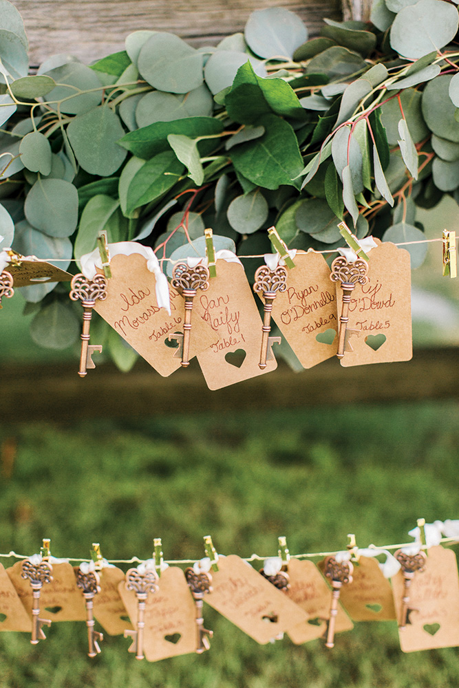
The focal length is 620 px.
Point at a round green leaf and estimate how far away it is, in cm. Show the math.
Position in the image: (98, 141)
Edge pixels: (91, 110), (104, 176)
Apparent span = √((104 - 91)² + (176 - 110)²) = 67 px
Actual span ≈ 5.2 cm
Distance = focal length · actual span / apparent span = 620 · 5.2 / 67 = 48.1 cm
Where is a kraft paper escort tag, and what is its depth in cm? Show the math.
Position in the image: (230, 328)
Edge pixels: (226, 261), (233, 383)
Apparent span = √((233 - 226)² + (383 - 261)²) = 122 px
Actual span ≈ 8.9 cm
Distance = focal length · actual span / apparent span = 620 · 8.9 / 122 = 45.2 cm
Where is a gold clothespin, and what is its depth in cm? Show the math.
Position in the image: (210, 252)
Edge pixels: (208, 229), (213, 276)
Apparent span = √((213 - 208)² + (276 - 229)²) = 47 px
Actual span ≈ 3.2 cm
Distance = focal length · actual span / apparent span = 620 · 3.2 / 47 = 42.2 cm
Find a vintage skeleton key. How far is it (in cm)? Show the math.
Position in the image: (268, 294)
Edge pixels: (263, 368), (271, 270)
Apparent span = √((271 - 263)² + (368 - 270)²) = 98 px
Actual span ≈ 6.9 cm
Distance = focal length · actual span / apparent span = 620 · 6.9 / 98 = 43.7 cm
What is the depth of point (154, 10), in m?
0.526
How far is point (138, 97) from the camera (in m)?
0.481
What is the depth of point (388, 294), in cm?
44.1
